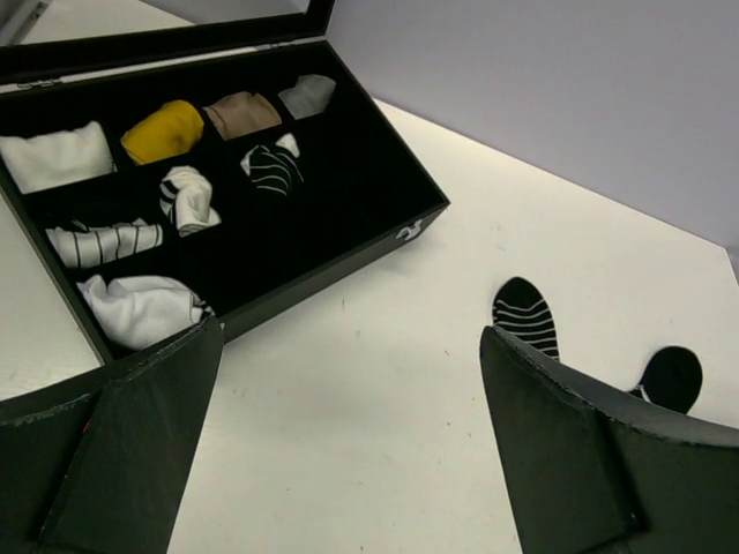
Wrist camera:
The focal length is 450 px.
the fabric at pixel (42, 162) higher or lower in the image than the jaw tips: higher
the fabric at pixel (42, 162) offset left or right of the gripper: 0.26 m to the left
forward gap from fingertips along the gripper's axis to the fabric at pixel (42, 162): 0.22 m
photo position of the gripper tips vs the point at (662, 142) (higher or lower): lower
